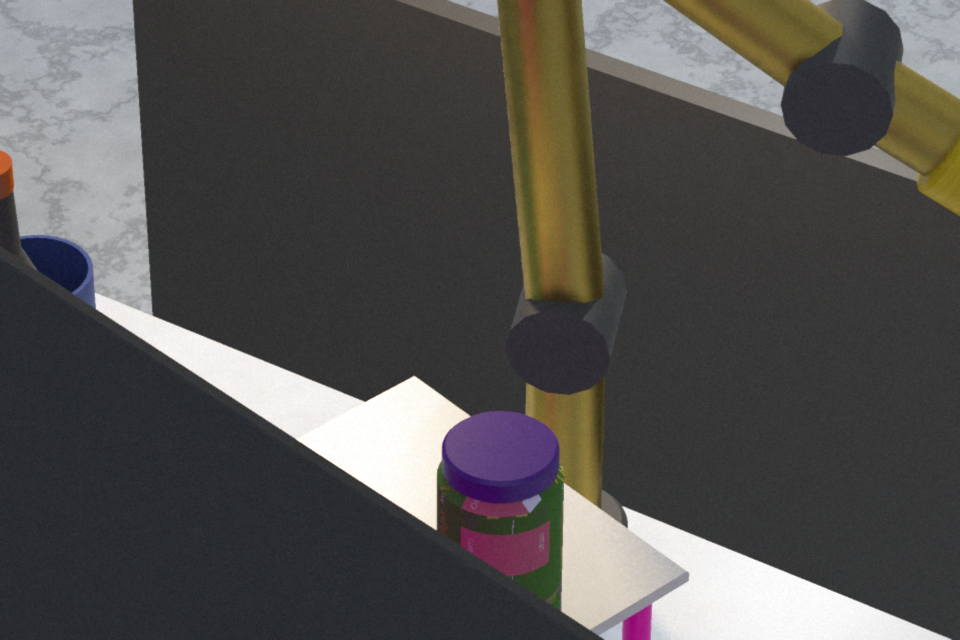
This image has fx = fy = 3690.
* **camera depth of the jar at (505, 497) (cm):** 188
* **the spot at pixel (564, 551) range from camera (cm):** 204
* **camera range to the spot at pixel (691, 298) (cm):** 265
